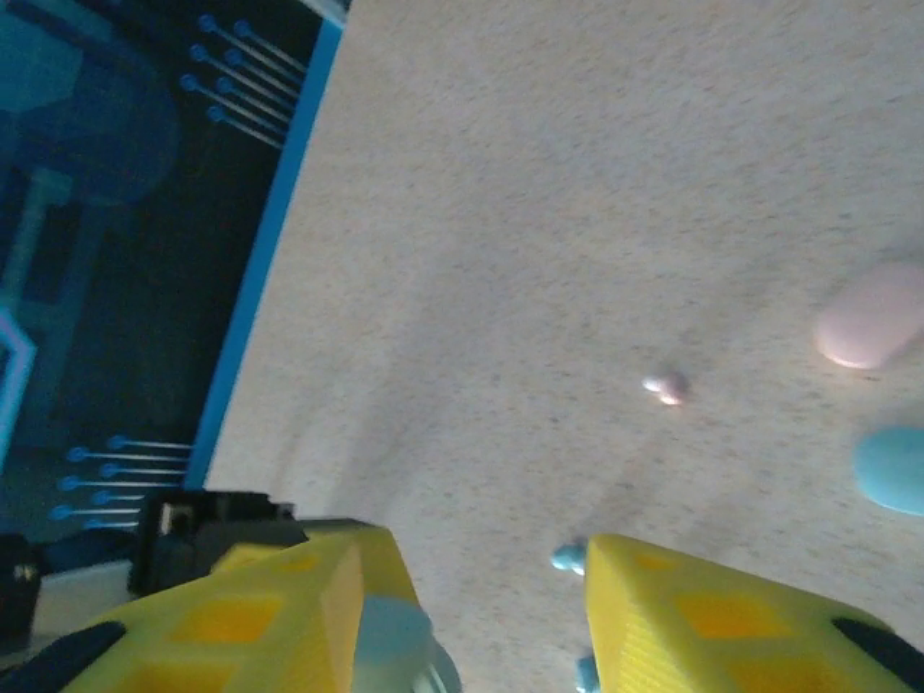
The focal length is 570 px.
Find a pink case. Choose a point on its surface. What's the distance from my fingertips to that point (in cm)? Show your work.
Where the fingertips would meet: at (472, 562), depth ≈ 9.3 cm
Pink case: at (874, 318), depth ≈ 28.4 cm
Ahead = object depth − fingertip depth = 28.4 − 9.3 = 19.1 cm
Right of the fingertips ≈ 20.7 cm
Down from the fingertips ≈ -5.2 cm
Straight-line distance = √(ahead² + right² + down²) = √(19.1² + 20.7² + (-5.2)²) = 28.6 cm
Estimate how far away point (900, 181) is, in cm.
31.0
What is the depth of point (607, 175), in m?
0.430
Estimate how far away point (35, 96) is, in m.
0.575
